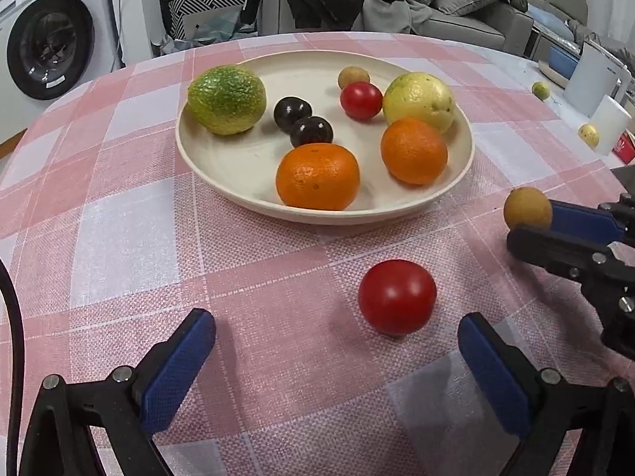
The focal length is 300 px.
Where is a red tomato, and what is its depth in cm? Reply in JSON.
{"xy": [397, 298], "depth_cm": 10.1}
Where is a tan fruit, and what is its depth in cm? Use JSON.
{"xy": [528, 208], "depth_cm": 11.7}
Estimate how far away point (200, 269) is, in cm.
12.8
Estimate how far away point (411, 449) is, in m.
0.088
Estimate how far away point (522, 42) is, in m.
1.130
